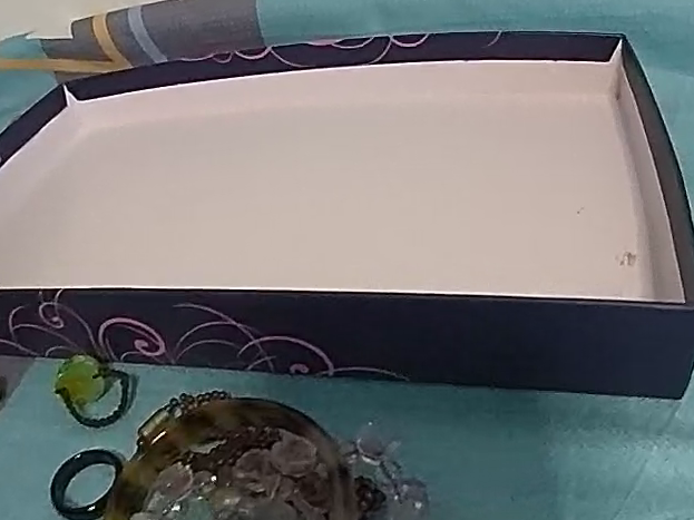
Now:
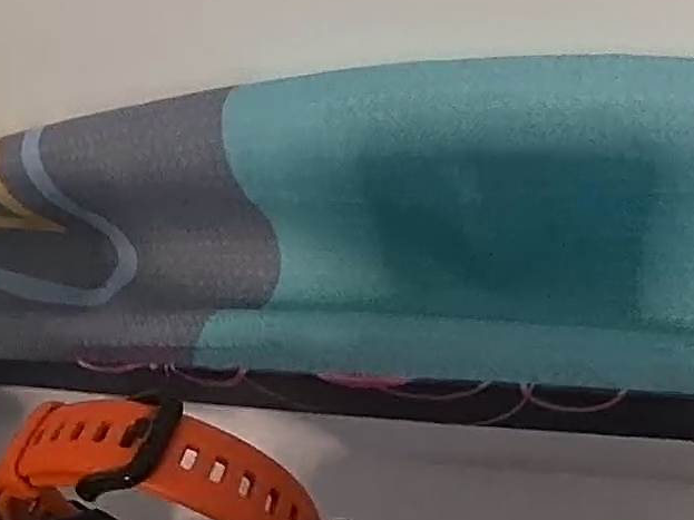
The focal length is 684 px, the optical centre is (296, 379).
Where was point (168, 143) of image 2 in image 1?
[227, 8]
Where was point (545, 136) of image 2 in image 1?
[412, 0]
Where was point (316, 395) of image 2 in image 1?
[306, 58]
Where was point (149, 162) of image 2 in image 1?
[213, 17]
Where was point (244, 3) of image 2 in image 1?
out of view
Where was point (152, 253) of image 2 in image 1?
hidden
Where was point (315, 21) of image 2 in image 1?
out of view
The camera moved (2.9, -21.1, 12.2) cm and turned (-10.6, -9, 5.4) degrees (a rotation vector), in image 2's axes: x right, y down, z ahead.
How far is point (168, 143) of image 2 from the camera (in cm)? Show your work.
Same point in image 1: (227, 8)
Lens distortion: too large to triangulate
Depth by eye ~ 20.0 cm
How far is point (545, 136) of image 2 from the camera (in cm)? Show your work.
Same point in image 1: (412, 0)
Lens distortion: too large to triangulate
Depth by eye ~ 14.9 cm
